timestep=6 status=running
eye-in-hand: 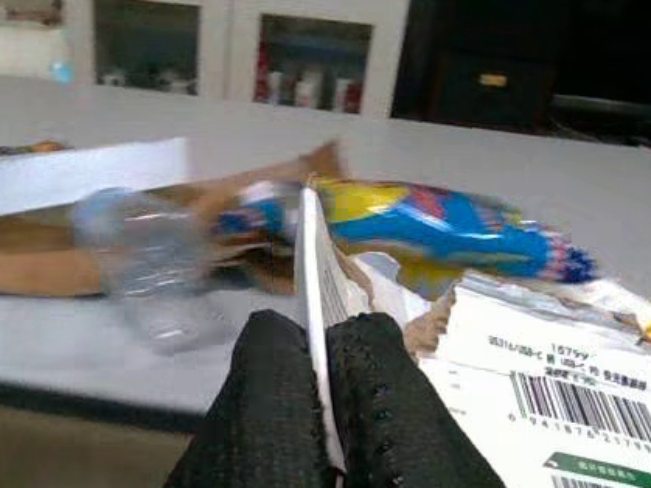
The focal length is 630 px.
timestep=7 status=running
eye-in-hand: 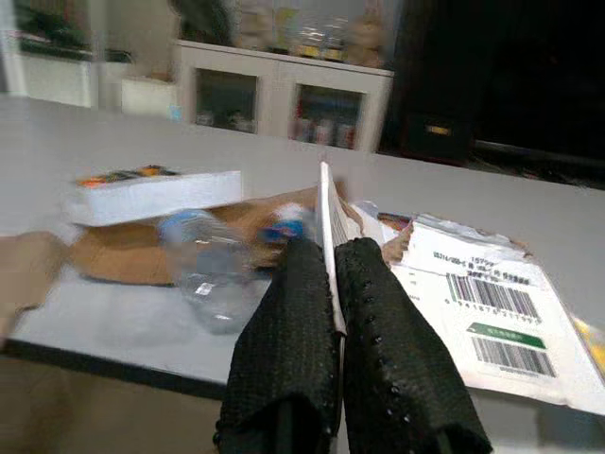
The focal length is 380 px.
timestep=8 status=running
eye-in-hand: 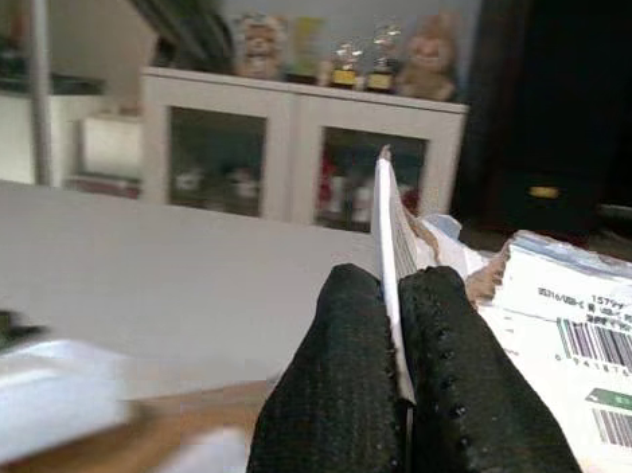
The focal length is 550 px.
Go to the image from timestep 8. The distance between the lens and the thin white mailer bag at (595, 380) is 135mm.
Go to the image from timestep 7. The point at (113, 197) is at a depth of 336mm.
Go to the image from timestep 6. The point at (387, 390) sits 71mm from the camera.
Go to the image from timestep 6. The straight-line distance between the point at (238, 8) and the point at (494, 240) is 1093mm.
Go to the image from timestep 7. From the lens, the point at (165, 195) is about 367mm away.
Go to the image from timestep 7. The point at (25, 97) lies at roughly 888mm from the camera.
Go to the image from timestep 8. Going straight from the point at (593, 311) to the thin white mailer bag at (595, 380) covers 28mm.
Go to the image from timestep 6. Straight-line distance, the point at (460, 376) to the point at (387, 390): 70mm.
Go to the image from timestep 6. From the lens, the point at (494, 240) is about 319mm away.
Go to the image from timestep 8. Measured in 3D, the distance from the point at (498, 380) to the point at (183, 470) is 209mm.
